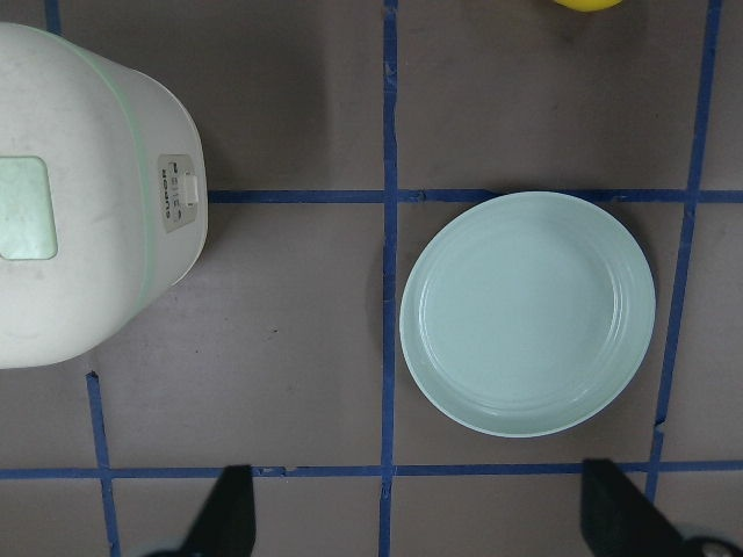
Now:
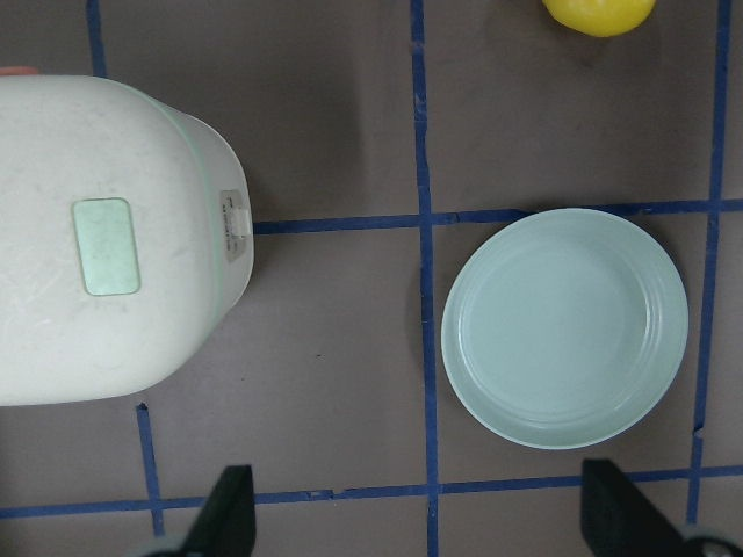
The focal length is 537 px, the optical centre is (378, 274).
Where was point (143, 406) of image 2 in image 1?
[93, 374]
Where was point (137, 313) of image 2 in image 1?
[54, 281]
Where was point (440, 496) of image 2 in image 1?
[394, 477]
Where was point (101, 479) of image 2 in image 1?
[49, 446]
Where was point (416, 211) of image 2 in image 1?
[381, 187]
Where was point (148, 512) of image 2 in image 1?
[97, 480]
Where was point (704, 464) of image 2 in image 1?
[663, 458]
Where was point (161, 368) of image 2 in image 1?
[84, 339]
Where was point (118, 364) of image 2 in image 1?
[35, 334]
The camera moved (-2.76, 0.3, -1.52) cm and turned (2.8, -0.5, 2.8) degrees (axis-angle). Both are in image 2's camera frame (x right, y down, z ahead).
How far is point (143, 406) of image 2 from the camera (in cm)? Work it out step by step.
Same point in image 1: (93, 374)
Lens distortion: small
With the camera's turn undone = (93, 374) rotated by (-2.8, 0.5, -2.8) degrees = (102, 415)
Parallax in x = 102 - 143 = -41 px
Pixels from centre = 102 - 378 = -276 px
Depth = (focal length · move right - pixels from centre · move ahead) / parallax = (537 · (-2.76) - (-276) · (-1.52)) / (-41) = (-1482.12 - 419.52) / (-41) = -1901.64 / (-41) = 46.4 cm
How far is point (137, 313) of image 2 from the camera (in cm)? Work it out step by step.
Same point in image 1: (54, 281)
Lens distortion: small
With the camera's turn undone = (54, 281) rotated by (-2.8, 0.5, -2.8) degrees = (61, 323)
Parallax in x = 61 - 137 = -76 px
Pixels from centre = 61 - 378 = -317 px
Depth = (focal length · move right - pixels from centre · move ahead) / parallax = (537 · (-2.76) - (-317) · (-1.52)) / (-76) = (-1482.12 - 481.84) / (-76) = -1963.96 / (-76) = 25.8 cm
